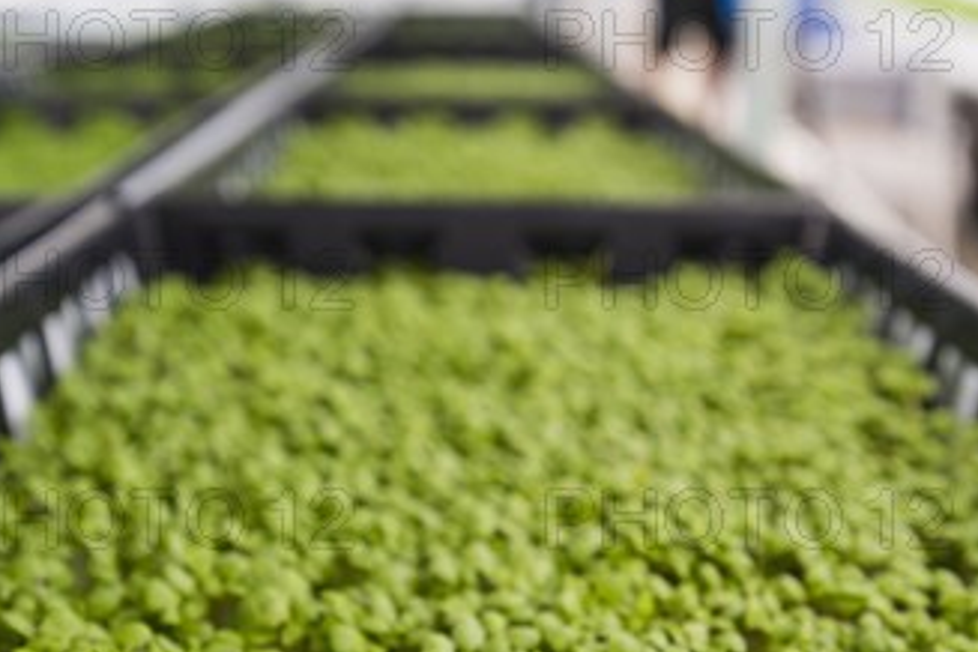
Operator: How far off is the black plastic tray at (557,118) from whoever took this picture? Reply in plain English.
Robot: The camera is separated from the black plastic tray at (557,118) by 56.6 inches.
